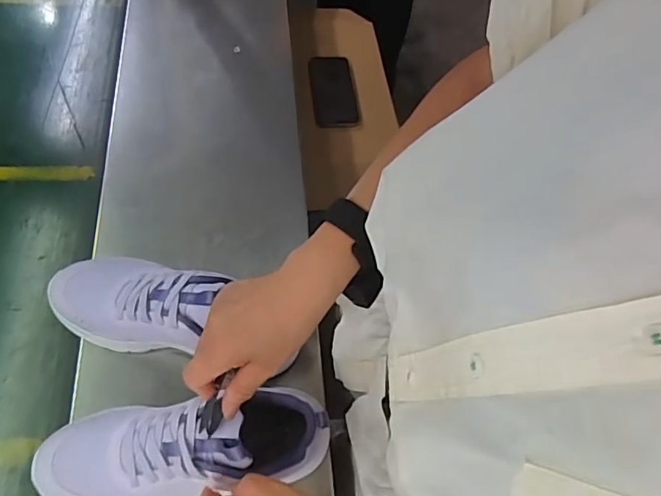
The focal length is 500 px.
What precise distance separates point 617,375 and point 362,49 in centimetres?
86.4

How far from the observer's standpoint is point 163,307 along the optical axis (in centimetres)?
46.7

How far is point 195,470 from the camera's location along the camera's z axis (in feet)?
1.39

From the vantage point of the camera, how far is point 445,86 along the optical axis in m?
0.38

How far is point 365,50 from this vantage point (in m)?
0.95

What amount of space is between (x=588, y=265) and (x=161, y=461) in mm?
375

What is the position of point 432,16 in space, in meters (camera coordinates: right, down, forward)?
(0.333, -0.769, 1.620)

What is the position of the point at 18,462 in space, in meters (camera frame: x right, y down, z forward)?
(-0.319, 0.218, 0.501)

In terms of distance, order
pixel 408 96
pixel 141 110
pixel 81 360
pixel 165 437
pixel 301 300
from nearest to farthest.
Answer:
1. pixel 301 300
2. pixel 165 437
3. pixel 81 360
4. pixel 141 110
5. pixel 408 96

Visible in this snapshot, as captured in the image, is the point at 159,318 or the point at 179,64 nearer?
the point at 159,318

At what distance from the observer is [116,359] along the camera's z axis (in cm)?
52.4

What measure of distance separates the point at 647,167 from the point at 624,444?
0.10 m

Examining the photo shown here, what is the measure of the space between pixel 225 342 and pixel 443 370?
0.16 m

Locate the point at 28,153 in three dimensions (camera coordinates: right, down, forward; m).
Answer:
(-0.433, -0.135, 0.657)

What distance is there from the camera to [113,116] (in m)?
0.66

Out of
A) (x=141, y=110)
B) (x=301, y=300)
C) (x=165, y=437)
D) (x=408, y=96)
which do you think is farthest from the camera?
(x=408, y=96)

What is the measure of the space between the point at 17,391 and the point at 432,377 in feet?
1.51

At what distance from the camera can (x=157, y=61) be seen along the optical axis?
27.42 inches

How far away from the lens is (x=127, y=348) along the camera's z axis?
528 mm

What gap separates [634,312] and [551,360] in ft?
0.12

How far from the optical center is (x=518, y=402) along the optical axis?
0.23 metres

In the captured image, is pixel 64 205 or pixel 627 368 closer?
pixel 627 368

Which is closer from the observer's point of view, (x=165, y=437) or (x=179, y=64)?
(x=165, y=437)
